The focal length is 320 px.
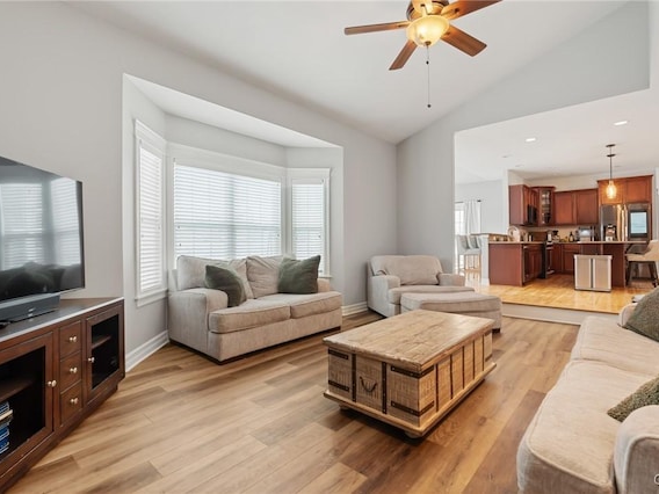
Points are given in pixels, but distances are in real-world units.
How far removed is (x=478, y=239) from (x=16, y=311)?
8206mm

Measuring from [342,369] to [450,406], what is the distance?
0.69 meters

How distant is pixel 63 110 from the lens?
223 centimetres

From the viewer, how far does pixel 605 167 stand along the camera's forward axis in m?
7.44

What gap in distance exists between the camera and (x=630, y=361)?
163 cm

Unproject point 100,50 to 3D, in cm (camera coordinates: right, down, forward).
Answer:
(-176, -151, 245)

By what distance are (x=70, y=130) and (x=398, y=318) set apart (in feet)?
9.23

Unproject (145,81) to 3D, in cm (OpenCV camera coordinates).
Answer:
(-159, -142, 275)

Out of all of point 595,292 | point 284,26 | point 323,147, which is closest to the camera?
point 284,26

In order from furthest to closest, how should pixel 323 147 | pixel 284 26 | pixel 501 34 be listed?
pixel 323 147, pixel 501 34, pixel 284 26

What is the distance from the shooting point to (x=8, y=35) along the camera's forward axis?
195 centimetres

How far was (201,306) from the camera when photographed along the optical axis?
2.92 meters

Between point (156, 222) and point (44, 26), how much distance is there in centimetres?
172

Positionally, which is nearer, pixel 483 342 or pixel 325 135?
pixel 483 342

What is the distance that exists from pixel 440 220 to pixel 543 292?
236cm

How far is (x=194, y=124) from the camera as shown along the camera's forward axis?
146 inches

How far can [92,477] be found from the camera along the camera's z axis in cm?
147

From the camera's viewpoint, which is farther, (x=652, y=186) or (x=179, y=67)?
(x=652, y=186)

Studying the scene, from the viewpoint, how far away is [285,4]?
2644 mm

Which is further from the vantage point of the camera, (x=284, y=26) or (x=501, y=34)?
(x=501, y=34)

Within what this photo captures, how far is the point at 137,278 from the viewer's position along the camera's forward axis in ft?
9.64

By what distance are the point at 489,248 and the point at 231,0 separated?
630 cm

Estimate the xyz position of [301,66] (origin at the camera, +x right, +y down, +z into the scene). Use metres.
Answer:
(-0.30, -1.90, 3.36)
